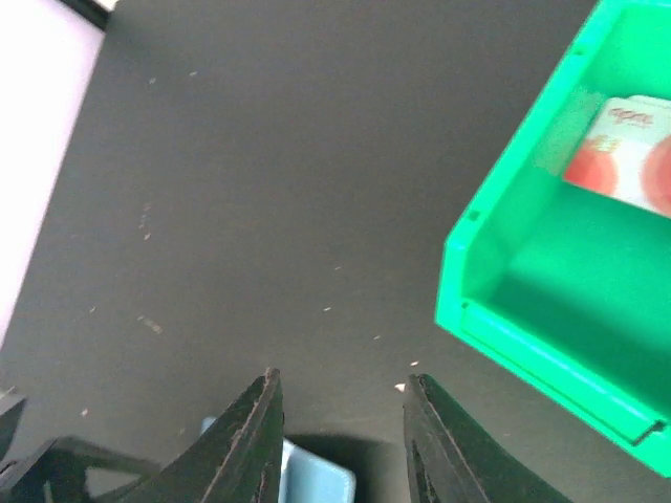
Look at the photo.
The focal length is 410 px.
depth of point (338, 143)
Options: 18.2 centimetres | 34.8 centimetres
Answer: 34.8 centimetres
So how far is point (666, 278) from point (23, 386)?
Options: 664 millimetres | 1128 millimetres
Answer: 664 millimetres
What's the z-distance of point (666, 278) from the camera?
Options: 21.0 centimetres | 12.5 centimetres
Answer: 21.0 centimetres
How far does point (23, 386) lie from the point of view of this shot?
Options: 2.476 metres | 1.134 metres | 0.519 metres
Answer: 0.519 metres
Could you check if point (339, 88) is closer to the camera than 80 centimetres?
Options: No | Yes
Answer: Yes
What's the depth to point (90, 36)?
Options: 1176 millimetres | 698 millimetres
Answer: 698 millimetres
